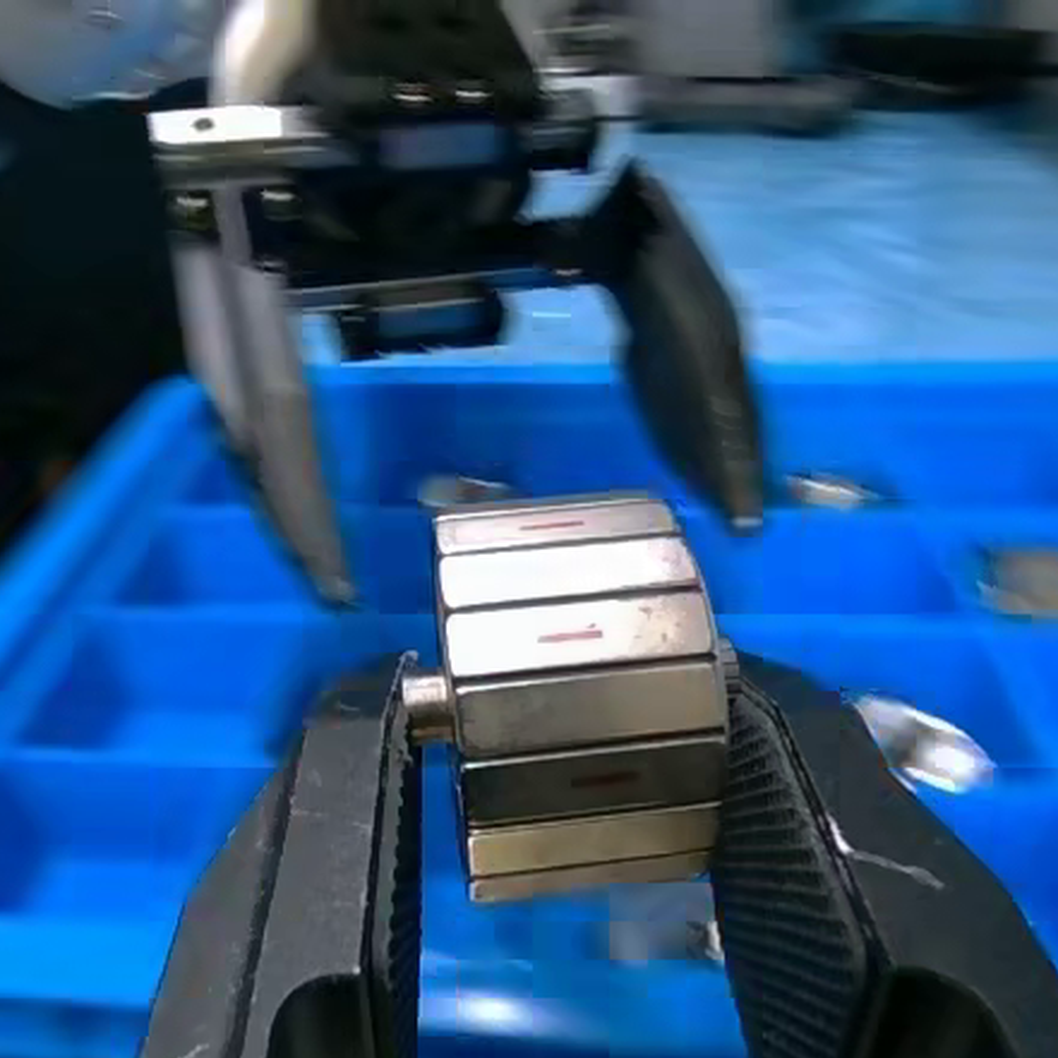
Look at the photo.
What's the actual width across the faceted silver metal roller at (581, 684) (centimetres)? About 3.0 centimetres.
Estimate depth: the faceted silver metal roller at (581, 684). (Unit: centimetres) About 8.3 centimetres.
